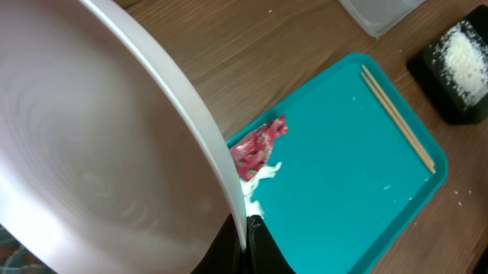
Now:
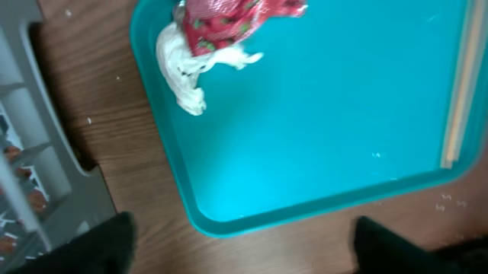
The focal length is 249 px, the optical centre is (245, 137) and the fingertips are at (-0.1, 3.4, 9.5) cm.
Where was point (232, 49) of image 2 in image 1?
[264, 167]
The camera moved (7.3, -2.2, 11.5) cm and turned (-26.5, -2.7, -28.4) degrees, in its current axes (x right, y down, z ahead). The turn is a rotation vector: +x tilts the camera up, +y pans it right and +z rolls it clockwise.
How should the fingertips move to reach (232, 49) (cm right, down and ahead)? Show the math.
In image 1: (264, 167)
Lens distortion: small
With the camera's turn undone = (264, 167) rotated by (26.5, 2.7, 28.4) degrees = (289, 62)
Shift in x = 289 - 232 = 57 px
Pixels from centre = 289 - 245 = 44 px
Depth = (focal length · move right - pixels from centre · move ahead) / shift = (249 · 7.3 - 44 · 11.5) / 57 = (1817.7 - 506) / 57 = 1311.7 / 57 = 23.0 cm
Right of the camera = (x - centre x) · depth / focal length = (232 - 245) · 23.0 / 249 = -1.2 cm
Down from the camera = (y - centre y) · depth / focal length = (49 - 137) · 23.0 / 249 = -8.1 cm
From the fingertips = (right, down, depth) - fingertips = (-1.2, -8.1, 23.0) - (-0.1, 3.4, 9.5) = (-1.1, -11.5, 13.5) cm
Is that point where the fingertips would close? no
